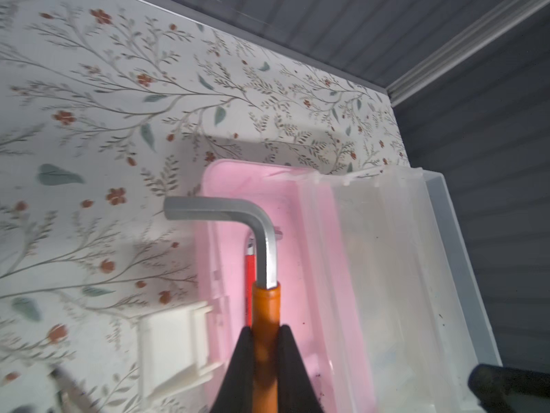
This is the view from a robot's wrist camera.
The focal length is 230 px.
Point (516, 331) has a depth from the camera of 0.495 m.
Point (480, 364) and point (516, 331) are 0.540 m apart.
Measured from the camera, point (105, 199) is 0.207 m away.
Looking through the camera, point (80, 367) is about 0.171 m away.
